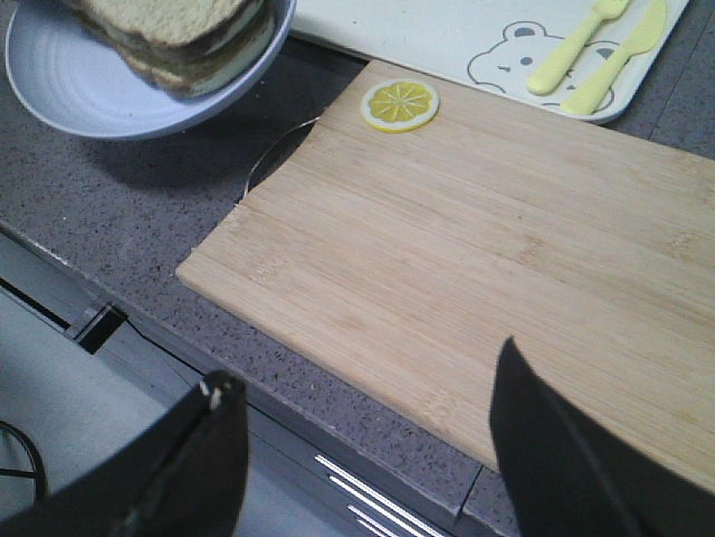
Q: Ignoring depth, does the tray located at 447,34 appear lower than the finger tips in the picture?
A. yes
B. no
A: B. no
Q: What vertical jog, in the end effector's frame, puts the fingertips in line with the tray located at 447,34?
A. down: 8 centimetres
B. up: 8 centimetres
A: B. up: 8 centimetres
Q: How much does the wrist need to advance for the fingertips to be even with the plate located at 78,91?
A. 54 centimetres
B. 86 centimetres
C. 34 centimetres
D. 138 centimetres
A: C. 34 centimetres
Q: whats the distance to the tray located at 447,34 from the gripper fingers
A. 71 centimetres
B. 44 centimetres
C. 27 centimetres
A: B. 44 centimetres
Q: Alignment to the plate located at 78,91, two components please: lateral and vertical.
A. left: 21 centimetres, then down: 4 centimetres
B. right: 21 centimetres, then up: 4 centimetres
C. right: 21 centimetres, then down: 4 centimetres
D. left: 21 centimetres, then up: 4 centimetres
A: D. left: 21 centimetres, then up: 4 centimetres
